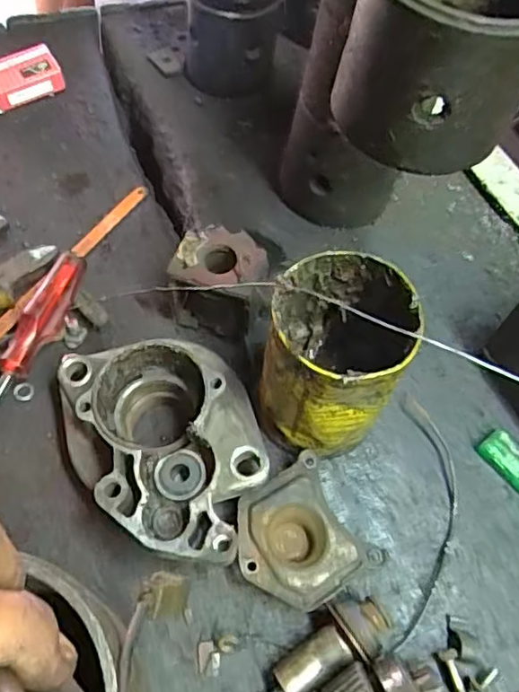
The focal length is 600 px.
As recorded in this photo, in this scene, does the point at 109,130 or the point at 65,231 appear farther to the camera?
the point at 109,130

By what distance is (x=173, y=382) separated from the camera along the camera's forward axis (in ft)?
1.177

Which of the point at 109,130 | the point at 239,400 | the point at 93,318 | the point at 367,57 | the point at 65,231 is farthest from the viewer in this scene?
the point at 109,130

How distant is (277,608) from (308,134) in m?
0.297

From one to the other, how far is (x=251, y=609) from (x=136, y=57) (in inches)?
18.64

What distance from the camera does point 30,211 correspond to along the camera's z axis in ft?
1.502

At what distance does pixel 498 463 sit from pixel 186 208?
29.7 centimetres

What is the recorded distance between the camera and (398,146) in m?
0.276

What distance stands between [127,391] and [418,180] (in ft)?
0.988

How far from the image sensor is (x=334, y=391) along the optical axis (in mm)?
289

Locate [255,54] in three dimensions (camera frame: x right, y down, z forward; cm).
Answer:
(-0.3, -25.1, 49.8)

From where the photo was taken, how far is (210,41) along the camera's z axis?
0.493 metres

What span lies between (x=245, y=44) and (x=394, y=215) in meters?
0.194

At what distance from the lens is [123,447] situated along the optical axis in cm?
31.2

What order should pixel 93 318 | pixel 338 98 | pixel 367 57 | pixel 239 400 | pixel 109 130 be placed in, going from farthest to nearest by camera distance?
pixel 109 130 > pixel 93 318 > pixel 239 400 > pixel 338 98 > pixel 367 57

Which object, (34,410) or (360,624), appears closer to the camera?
(360,624)

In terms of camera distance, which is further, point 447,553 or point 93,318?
point 93,318

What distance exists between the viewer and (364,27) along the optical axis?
10.40 inches

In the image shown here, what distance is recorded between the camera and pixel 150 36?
550mm

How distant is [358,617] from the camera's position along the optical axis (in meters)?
0.311

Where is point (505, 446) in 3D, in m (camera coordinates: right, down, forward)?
(0.150, 0.061, 0.384)

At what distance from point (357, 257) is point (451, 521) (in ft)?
0.552

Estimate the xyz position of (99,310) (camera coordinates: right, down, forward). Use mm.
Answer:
(-110, -24, 404)
